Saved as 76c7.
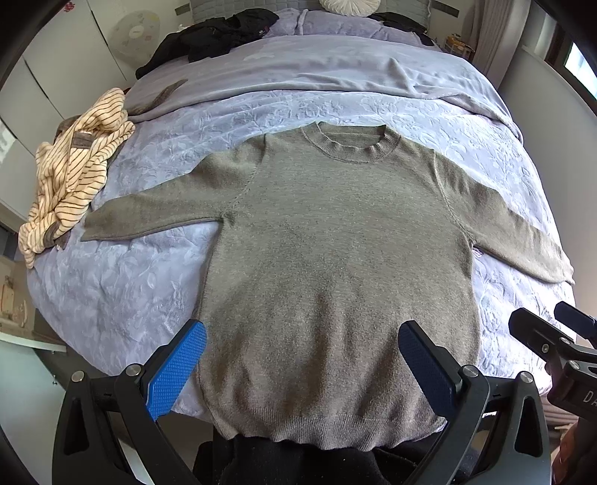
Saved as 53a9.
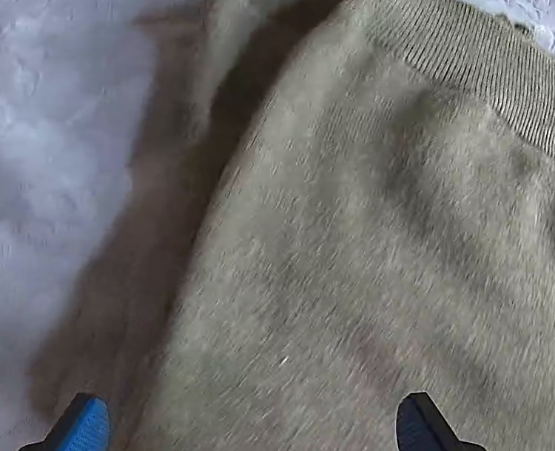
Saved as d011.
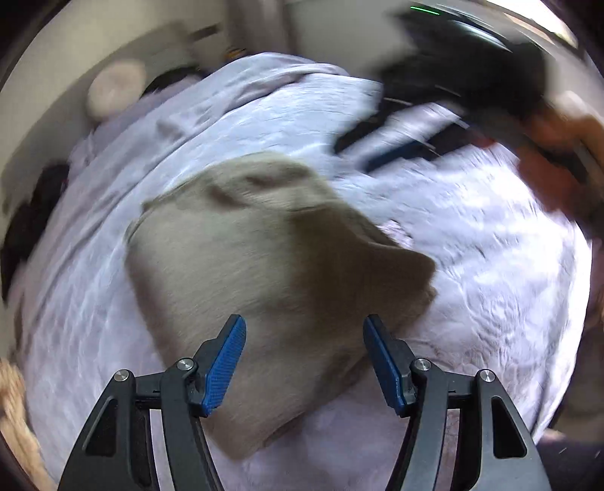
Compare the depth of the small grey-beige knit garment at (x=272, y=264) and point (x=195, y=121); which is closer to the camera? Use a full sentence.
Looking at the small grey-beige knit garment at (x=272, y=264) and point (x=195, y=121), what sits nearer the lens is the small grey-beige knit garment at (x=272, y=264).
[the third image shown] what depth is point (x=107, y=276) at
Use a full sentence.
Looking through the camera, point (x=107, y=276) is about 22.6 centimeters away.
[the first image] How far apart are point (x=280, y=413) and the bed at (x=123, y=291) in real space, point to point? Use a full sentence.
A string stretched from point (x=280, y=413) to the bed at (x=123, y=291) would measure 32.0 centimeters.
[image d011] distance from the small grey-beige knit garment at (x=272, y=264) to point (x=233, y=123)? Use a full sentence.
The estimated distance from point (x=233, y=123) to the small grey-beige knit garment at (x=272, y=264) is 32.0 centimeters.
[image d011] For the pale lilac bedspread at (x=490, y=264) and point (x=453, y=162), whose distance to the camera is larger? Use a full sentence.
Out of the pale lilac bedspread at (x=490, y=264) and point (x=453, y=162), the one further from the camera is point (x=453, y=162).
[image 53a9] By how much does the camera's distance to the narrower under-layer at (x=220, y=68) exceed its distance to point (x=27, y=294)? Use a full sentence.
Compared with point (x=27, y=294), the narrower under-layer at (x=220, y=68) is farther from the lens by 3.6 centimeters.
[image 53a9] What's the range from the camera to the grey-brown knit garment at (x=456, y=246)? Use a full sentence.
In camera coordinates, the grey-brown knit garment at (x=456, y=246) has a depth of 18.8 centimeters.
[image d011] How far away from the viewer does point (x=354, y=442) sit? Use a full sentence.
Point (x=354, y=442) sits 10.8 centimeters from the camera.
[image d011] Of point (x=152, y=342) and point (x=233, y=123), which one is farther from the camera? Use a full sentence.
Of point (x=233, y=123) and point (x=152, y=342), the one with the larger depth is point (x=233, y=123).
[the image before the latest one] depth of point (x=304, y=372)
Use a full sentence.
The distance from the camera to point (x=304, y=372) is 15.6 centimeters.
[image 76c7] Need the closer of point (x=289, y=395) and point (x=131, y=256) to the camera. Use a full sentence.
Between point (x=289, y=395) and point (x=131, y=256), the one that comes first in depth is point (x=289, y=395).
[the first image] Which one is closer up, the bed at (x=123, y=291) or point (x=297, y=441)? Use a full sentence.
Of the bed at (x=123, y=291) and point (x=297, y=441), the one in front from the camera's view is point (x=297, y=441).
